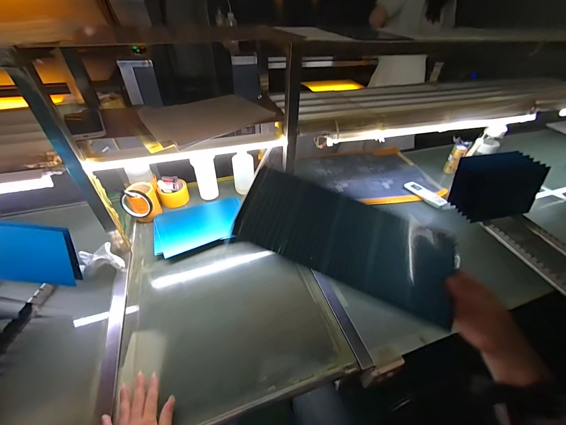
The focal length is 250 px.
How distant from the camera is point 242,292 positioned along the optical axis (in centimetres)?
62.4

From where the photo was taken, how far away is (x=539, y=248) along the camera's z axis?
86.8 centimetres

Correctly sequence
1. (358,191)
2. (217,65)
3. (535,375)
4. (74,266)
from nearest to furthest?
(535,375) → (74,266) → (358,191) → (217,65)

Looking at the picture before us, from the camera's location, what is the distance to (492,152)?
3.571 feet

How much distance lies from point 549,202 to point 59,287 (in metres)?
1.855

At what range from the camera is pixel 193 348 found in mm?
541

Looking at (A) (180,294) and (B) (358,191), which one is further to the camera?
(B) (358,191)

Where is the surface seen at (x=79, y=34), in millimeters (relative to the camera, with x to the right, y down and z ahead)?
(-1217, -1065, 1509)

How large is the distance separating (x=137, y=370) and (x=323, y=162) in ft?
3.212

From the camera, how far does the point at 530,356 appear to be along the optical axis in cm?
32.8

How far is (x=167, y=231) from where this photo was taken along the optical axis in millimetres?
763

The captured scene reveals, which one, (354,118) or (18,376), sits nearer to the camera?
(18,376)

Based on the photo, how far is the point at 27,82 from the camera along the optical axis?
43.0cm

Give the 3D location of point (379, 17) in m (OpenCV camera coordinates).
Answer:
(0.570, -1.145, 1.483)

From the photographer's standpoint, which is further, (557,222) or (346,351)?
(557,222)

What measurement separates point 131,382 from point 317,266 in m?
0.441

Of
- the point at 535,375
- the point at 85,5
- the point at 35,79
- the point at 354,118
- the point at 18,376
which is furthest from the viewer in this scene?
the point at 85,5

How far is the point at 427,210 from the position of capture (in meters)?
0.957

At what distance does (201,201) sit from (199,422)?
0.665 metres

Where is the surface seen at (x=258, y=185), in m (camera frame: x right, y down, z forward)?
(-0.036, -0.039, 0.370)

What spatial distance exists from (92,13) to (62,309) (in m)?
1.764

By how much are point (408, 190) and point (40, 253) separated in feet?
3.951

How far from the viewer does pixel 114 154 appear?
0.812 m
